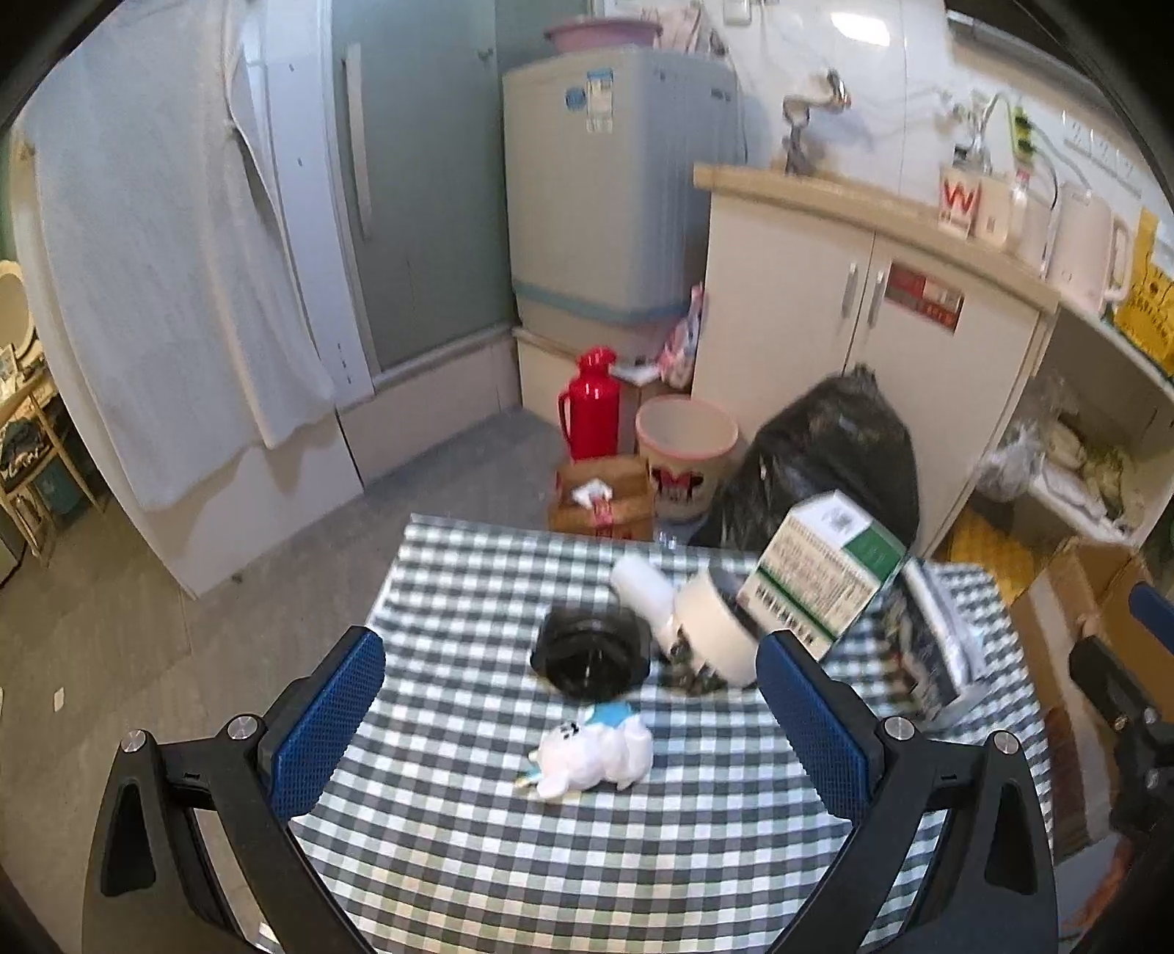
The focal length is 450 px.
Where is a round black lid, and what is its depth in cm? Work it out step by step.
Pixel: (591, 649)
Edge pixels: (530, 655), (652, 654)
Size in pixels = √((652 − 530)² + (655 − 654)²) = 122 px
Actual size ≈ 7.4 cm
Distance from the camera = focal length × actual size ÷ size in pixels = 450 × 7.4 ÷ 122 = 27.3 cm
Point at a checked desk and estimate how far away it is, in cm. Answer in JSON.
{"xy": [469, 843], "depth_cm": 20.2}
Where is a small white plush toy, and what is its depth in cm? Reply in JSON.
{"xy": [594, 752], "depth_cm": 21.0}
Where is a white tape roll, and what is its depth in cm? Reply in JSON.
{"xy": [708, 635], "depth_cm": 24.5}
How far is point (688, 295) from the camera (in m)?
0.971
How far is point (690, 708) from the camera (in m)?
0.263
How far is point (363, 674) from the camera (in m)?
0.095
